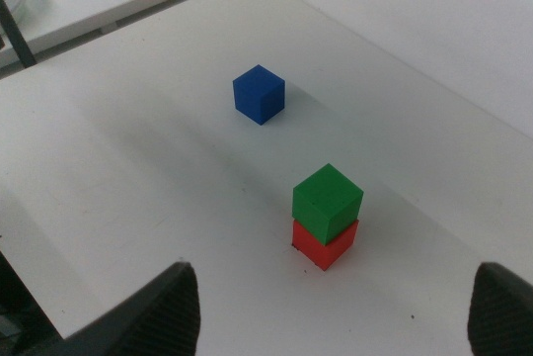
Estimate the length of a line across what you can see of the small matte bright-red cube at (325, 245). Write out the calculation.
Actual span ≈ 6.5 cm
Edge pixels: (293, 245), (350, 245)
Span in pixels = 350 − 293 = 57 px
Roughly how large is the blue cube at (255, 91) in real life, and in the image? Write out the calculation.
Actual span ≈ 7.5 cm
Edge pixels: (237, 79), (281, 109)
Span in pixels = √((281 − 237)² + (109 − 79)²) = 53 px
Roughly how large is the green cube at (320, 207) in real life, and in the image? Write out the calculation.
Actual span ≈ 6.7 cm
Edge pixels: (303, 225), (348, 180)
Span in pixels = √((348 − 303)² + (225 − 180)²) = 64 px
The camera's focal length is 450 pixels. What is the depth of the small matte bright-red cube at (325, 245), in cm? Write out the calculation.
Depth = focal length × actual span ÷ span in pixels = 450 × 6.5 ÷ 57 = 51.3 cm
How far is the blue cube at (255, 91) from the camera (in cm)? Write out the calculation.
Depth = focal length × actual span ÷ span in pixels = 450 × 7.5 ÷ 53 = 63.7 cm
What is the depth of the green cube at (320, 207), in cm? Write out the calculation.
Depth = focal length × actual span ÷ span in pixels = 450 × 6.7 ÷ 64 = 47.1 cm
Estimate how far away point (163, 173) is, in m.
0.565
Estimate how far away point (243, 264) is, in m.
0.496
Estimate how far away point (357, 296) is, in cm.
48.1
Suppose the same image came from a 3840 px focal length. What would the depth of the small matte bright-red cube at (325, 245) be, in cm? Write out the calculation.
Depth = focal length × actual span ÷ span in pixels = 3840 × 6.5 ÷ 57 = 437.9 cm
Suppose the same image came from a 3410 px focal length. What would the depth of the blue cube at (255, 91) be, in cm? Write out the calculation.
Depth = focal length × actual span ÷ span in pixels = 3410 × 7.5 ÷ 53 = 482.5 cm
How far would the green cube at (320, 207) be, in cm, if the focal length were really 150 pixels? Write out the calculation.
Depth = focal length × actual span ÷ span in pixels = 150 × 6.7 ÷ 64 = 15.7 cm
